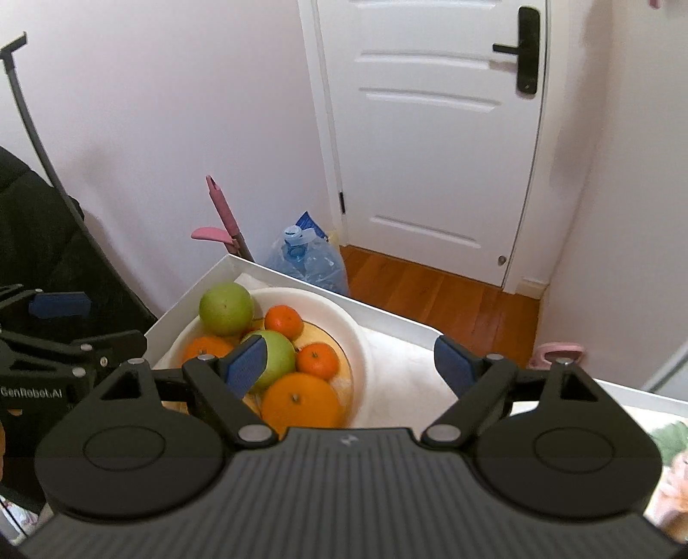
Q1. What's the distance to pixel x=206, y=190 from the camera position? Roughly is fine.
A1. 827 millimeters.

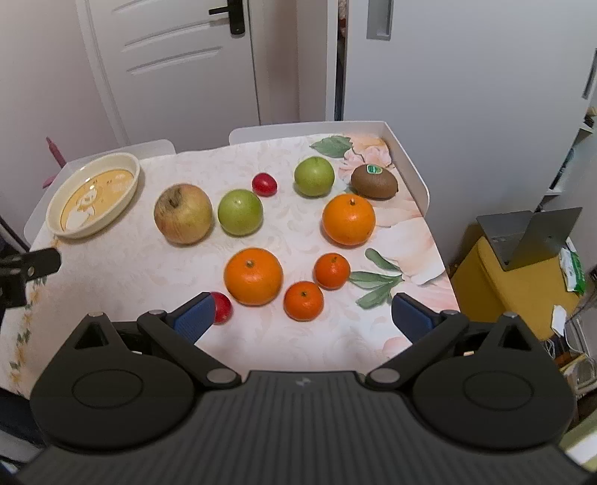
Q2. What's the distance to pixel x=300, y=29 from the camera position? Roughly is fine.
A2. 766 millimeters.

